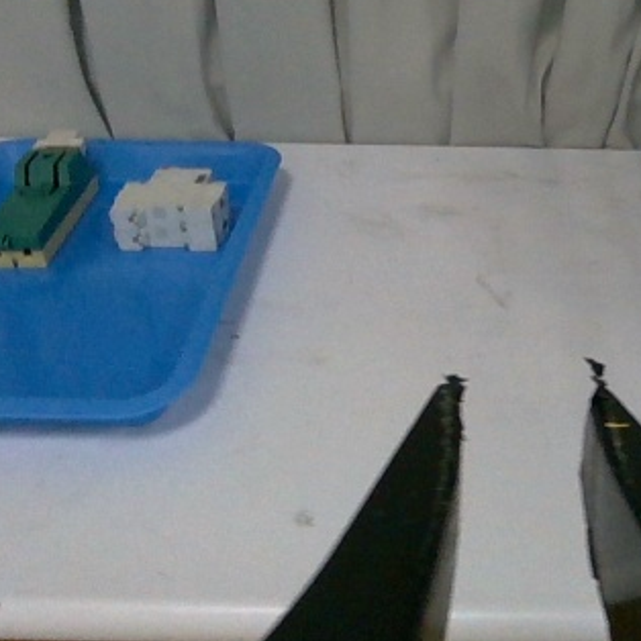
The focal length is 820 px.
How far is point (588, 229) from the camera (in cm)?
64.1
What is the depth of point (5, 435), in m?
0.441
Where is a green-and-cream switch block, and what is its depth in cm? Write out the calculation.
Position in the image: (39, 199)
Opposite edges: (12, 190), (74, 225)
Apparent size = √((74 − 12)² + (225 − 190)²) = 71 px
Physical size ≈ 5.3 cm
Distance = focal length × physical size / apparent size = 820 × 5.3 / 71 = 61.2 cm
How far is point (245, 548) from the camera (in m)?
0.381
